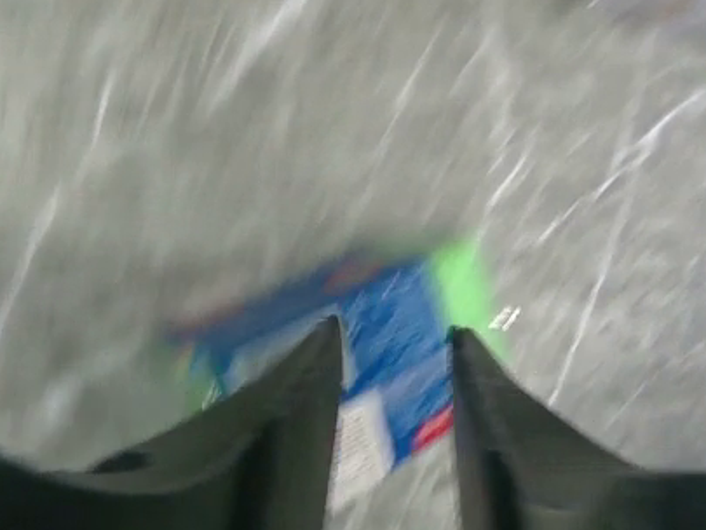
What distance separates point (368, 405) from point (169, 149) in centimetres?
12.5

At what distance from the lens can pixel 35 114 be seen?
248 millimetres

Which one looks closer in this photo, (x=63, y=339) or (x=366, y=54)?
(x=63, y=339)

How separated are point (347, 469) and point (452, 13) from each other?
229mm

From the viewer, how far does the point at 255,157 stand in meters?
0.293

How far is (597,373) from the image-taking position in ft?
1.401

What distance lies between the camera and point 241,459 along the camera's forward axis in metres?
0.079

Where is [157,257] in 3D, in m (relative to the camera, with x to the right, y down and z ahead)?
(-0.075, -0.003, 0.274)

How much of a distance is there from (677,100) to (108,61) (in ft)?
1.228

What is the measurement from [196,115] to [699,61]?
0.375 meters

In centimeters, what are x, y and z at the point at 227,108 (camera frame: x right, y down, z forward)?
(-5.1, -6.4, 28.5)

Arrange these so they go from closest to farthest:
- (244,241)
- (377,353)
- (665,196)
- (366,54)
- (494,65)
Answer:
1. (377,353)
2. (244,241)
3. (366,54)
4. (494,65)
5. (665,196)

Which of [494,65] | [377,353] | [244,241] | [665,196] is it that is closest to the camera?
[377,353]

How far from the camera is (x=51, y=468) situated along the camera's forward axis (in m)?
0.260

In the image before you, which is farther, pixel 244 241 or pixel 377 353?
pixel 244 241

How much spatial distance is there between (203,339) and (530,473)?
0.196 m

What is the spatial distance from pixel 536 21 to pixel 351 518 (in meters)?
0.284

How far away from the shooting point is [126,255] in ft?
0.879

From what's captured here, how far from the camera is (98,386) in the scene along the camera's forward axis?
26.6 centimetres

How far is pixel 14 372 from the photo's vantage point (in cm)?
25.1

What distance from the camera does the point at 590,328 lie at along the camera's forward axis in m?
0.420

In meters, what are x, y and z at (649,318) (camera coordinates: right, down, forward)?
(0.205, 0.037, 0.455)

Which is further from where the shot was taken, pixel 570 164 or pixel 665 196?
pixel 665 196
